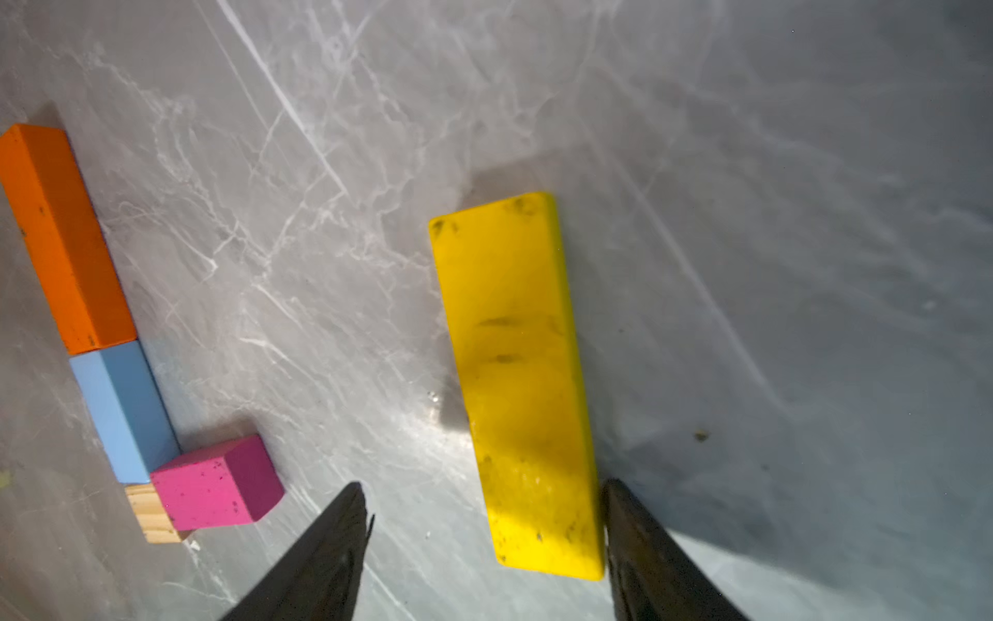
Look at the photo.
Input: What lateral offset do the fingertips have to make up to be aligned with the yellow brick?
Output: 7 millimetres right
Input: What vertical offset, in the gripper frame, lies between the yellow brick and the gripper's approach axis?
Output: 36 millimetres up
